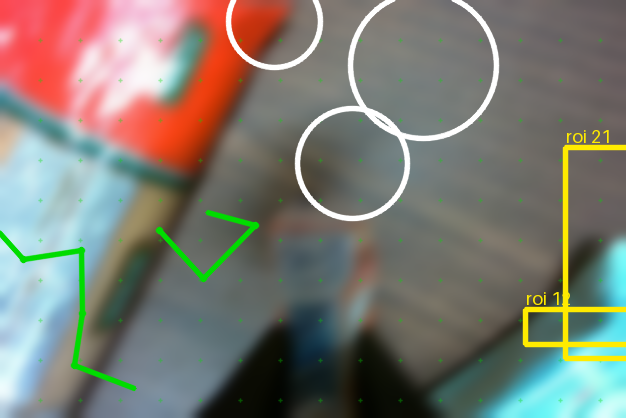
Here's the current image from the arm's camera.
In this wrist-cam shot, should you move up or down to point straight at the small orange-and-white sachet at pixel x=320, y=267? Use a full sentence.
To point right at the small orange-and-white sachet at pixel x=320, y=267, the image-frame shift for the gripper is up.

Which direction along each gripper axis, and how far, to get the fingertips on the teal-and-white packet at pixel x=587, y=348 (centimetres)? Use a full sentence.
Expressed in the hand's own frame, the displacement to the teal-and-white packet at pixel x=587, y=348 is 8.1 centimetres to the right, 1.5 centimetres down and 1.4 centimetres forward.

